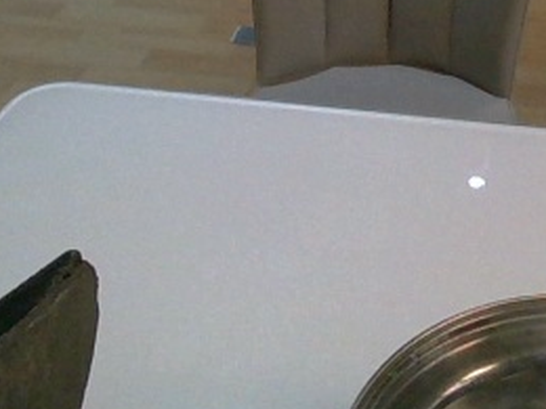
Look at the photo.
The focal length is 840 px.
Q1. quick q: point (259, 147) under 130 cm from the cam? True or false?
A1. True

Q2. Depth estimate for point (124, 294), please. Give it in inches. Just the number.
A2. 25

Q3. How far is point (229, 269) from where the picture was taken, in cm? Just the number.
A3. 65

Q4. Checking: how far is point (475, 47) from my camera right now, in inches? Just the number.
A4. 55

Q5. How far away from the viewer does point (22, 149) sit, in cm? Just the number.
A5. 79

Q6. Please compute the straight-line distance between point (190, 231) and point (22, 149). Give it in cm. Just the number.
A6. 20

